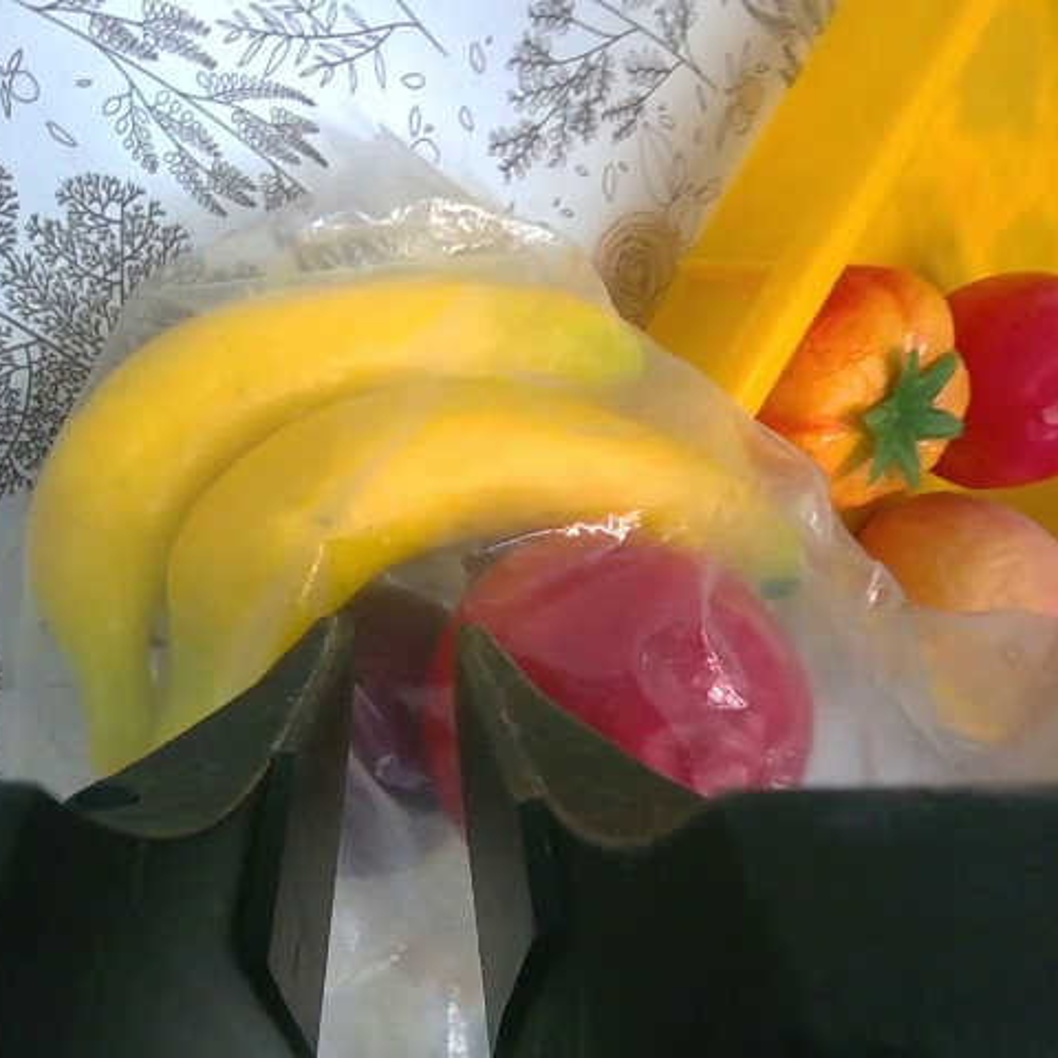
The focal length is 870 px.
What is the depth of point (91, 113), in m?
0.183
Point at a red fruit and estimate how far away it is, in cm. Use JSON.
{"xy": [1039, 340], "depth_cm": 29.2}
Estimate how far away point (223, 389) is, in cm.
15.2
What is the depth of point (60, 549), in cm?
14.9
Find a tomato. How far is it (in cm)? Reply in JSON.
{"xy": [642, 638], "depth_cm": 15.1}
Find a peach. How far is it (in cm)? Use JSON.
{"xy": [962, 552], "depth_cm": 31.7}
